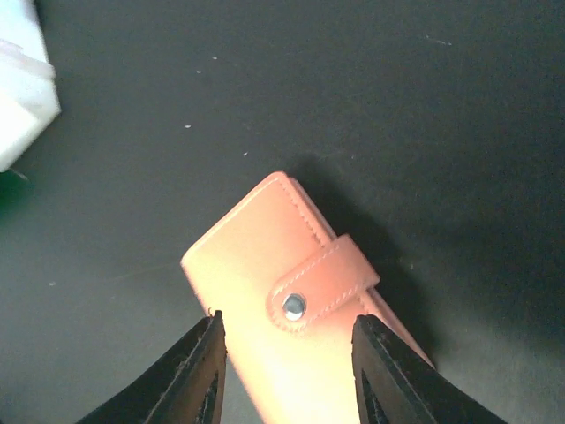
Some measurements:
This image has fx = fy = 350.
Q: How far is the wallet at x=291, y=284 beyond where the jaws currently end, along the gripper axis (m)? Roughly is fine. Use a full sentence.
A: Counting only the direction the gripper points, the wallet at x=291, y=284 is ahead of the jaw tips by 0.04 m.
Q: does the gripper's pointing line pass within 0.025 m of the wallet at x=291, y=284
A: yes
